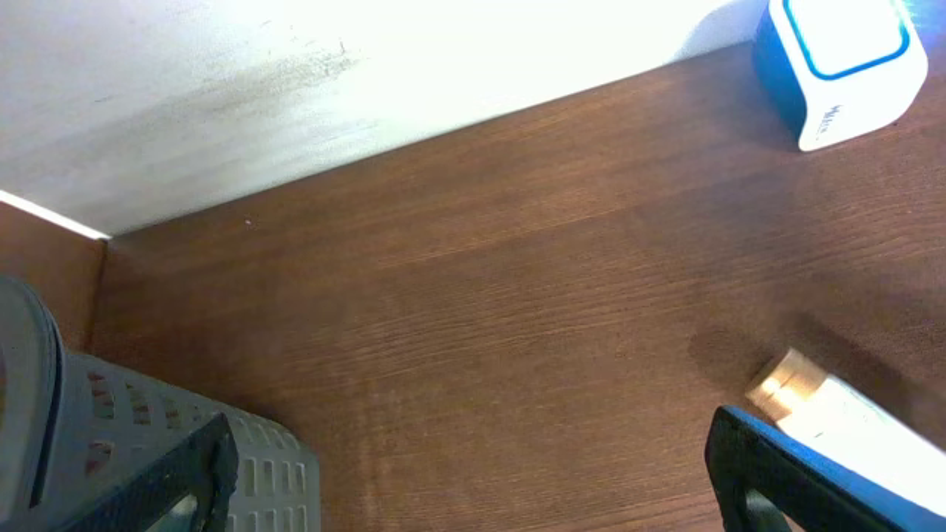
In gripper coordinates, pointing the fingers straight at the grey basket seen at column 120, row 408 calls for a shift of 172 millimeters to the left and 91 millimeters down.
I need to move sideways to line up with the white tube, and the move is 232 millimeters to the right.
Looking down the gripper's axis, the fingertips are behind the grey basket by 106 millimeters.
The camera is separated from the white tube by 325 millimeters.
